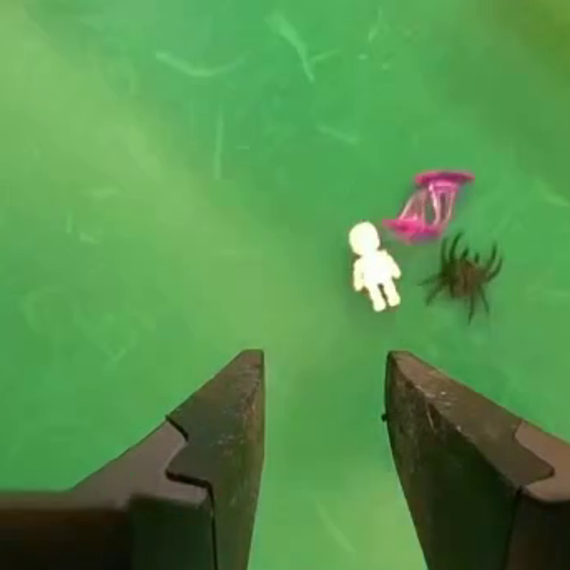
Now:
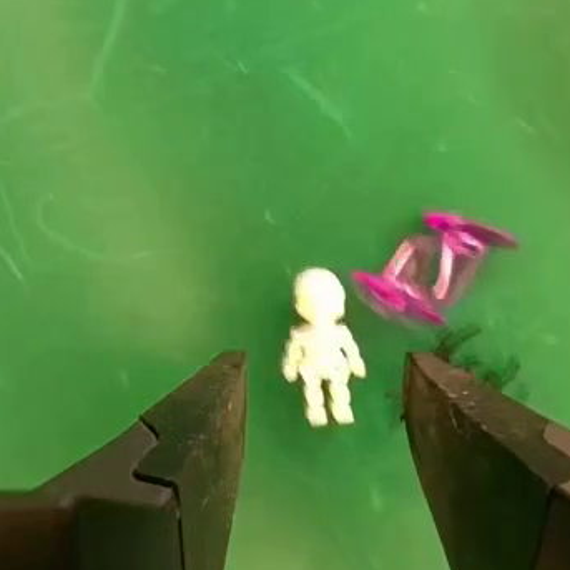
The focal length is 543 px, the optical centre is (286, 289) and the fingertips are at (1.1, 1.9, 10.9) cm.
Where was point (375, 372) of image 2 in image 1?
[407, 273]
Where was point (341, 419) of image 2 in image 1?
[393, 303]
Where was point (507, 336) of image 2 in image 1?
[486, 233]
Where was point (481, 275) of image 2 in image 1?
[458, 201]
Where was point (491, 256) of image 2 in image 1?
[461, 189]
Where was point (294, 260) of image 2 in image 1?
[345, 223]
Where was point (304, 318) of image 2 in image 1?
[359, 254]
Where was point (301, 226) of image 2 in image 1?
[343, 205]
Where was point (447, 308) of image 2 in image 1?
[443, 226]
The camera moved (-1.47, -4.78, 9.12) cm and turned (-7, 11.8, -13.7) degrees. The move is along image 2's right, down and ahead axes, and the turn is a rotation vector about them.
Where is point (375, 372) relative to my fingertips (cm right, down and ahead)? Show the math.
Same point in image 1: (407, 273)
Lens distortion: small
Without the rotation = (407, 273) rotated by (7, -11.8, 13.7) degrees = (303, 223)
Parallax in y = 223 - 372 = -149 px
Pixels from centre = 223 - 289 = -66 px
Depth = (focal length * move down - pixels from centre * move ahead) / parallax = (543 * (-4.78) - (-66) * 9.12) / (-149) = (-2595.54 - (-601.92)) / (-149) = -1993.62 / (-149) = 13.4 cm
Right of the camera = (x - centre x) * depth / focal length = (375 - 286) * 13.4 / 543 = 2.2 cm
Down from the camera = (y - centre y) * depth / focal length = (372 - 289) * 13.4 / 543 = 2.0 cm
From the fingertips = (right, down, depth) - fingertips = (2.2, 2.0, 13.4) - (1.1, 1.9, 10.9) = (1.1, 0.1, 2.5) cm
Is that point where the fingertips would close? no
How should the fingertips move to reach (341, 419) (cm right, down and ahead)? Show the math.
Same point in image 1: (393, 303)
Lens distortion: small
Without the rotation = (393, 303) rotated by (7, -11.8, 13.7) degrees = (282, 249)
Parallax in y = 249 - 419 = -170 px
Pixels from centre = 249 - 289 = -40 px
Depth = (focal length * move down - pixels from centre * move ahead) / parallax = (543 * (-4.78) - (-40) * 9.12) / (-170) = (-2595.54 - (-364.8)) / (-170) = -2230.74 / (-170) = 13.1 cm
Right of the camera = (x - centre x) * depth / focal length = (341 - 286) * 13.1 / 543 = 1.3 cm
Down from the camera = (y - centre y) * depth / focal length = (419 - 289) * 13.1 / 543 = 3.1 cm
From the fingertips = (right, down, depth) - fingertips = (1.3, 3.1, 13.1) - (1.1, 1.9, 10.9) = (0.2, 1.2, 2.2) cm
Is that point where the fingertips would close? no
